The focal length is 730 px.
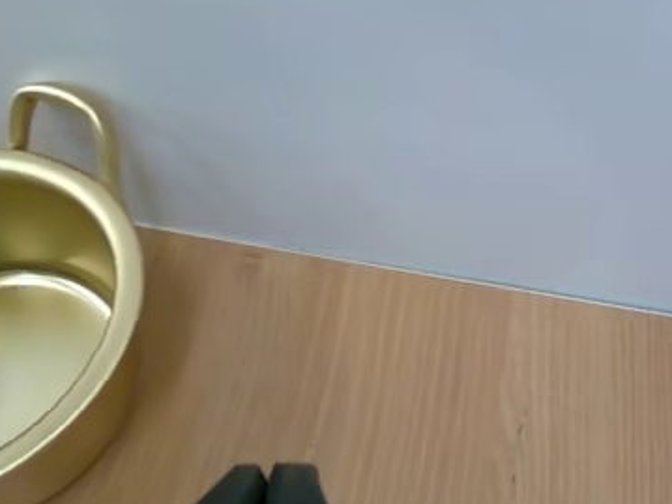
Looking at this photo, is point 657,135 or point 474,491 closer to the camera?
point 657,135

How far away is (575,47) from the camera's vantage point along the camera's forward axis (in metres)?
0.244

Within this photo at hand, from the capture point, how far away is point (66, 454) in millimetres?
273

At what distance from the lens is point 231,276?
36.6 cm

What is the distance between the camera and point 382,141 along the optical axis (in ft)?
0.982

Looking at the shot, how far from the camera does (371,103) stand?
28.4 cm

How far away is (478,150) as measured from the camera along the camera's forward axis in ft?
0.954

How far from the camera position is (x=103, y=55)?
11.68 inches

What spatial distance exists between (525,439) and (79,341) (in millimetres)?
209

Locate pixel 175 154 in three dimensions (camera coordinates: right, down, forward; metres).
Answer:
(-0.073, -0.044, 0.336)

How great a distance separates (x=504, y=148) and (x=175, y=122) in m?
0.140

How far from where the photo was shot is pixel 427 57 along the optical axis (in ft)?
0.859

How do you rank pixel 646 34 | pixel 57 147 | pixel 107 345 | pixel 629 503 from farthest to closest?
1. pixel 57 147
2. pixel 629 503
3. pixel 107 345
4. pixel 646 34

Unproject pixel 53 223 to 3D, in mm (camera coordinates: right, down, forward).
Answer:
(-130, -13, 337)

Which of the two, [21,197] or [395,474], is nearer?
[395,474]

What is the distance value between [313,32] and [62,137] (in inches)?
5.51

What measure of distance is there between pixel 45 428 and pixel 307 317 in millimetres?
140

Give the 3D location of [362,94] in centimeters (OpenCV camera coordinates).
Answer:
(1.0, -6.0, 28.2)

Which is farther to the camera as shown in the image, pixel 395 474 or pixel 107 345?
pixel 395 474

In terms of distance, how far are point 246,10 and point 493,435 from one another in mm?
197

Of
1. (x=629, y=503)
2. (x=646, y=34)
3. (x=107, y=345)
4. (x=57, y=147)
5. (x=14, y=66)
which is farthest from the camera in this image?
(x=57, y=147)

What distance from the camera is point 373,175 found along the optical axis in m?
0.316

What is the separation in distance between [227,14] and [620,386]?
0.228 metres
